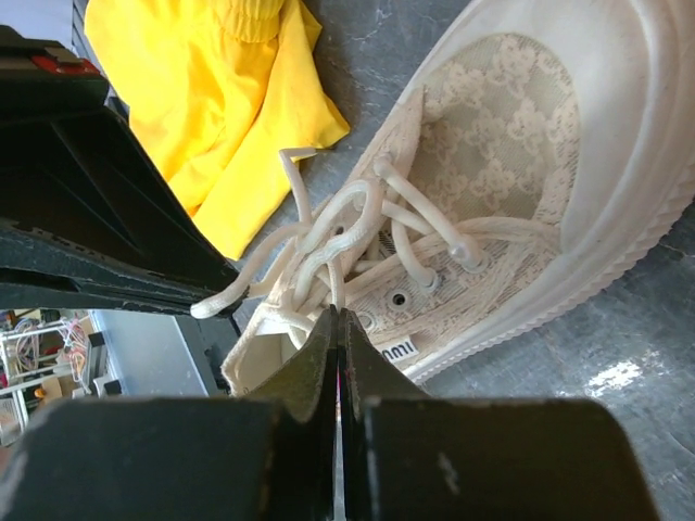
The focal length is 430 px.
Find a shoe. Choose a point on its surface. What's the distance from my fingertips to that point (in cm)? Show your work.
Where the fingertips would meet: at (340, 321), depth ≈ 14.9 cm
Shoe: at (525, 170), depth ≈ 13.8 cm
Ahead = object depth - fingertip depth = 13.8 - 14.9 = -1.1 cm
Right of the fingertips ≈ 6.1 cm
Down from the fingertips ≈ -5.0 cm
Distance = √(ahead² + right² + down²) = √((-1.1)² + 6.1² + (-5.0)²) = 8.0 cm
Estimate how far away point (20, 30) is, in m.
0.618
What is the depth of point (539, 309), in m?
0.147
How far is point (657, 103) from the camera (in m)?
0.100
